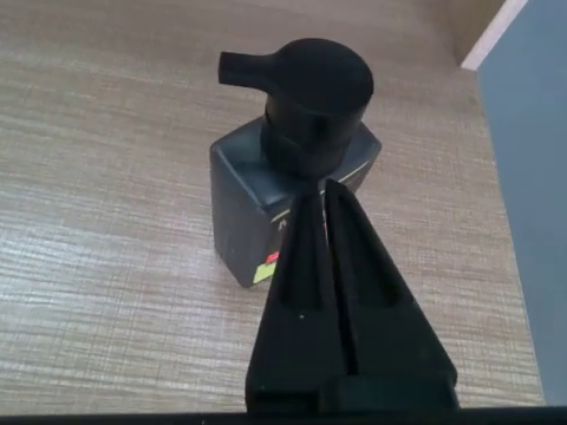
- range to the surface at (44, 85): 257 mm.
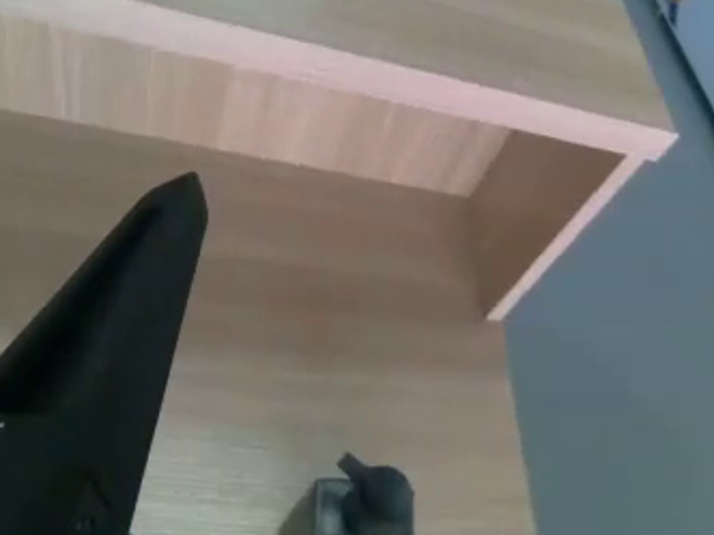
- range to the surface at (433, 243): 592 mm.
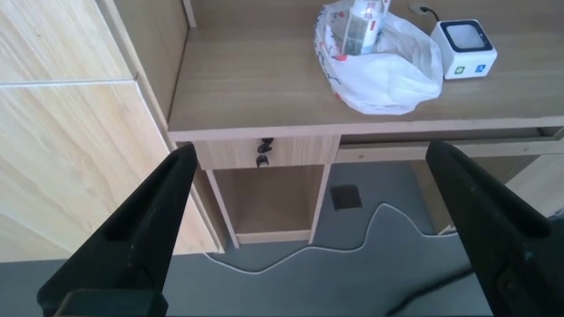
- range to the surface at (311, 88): 571 mm.
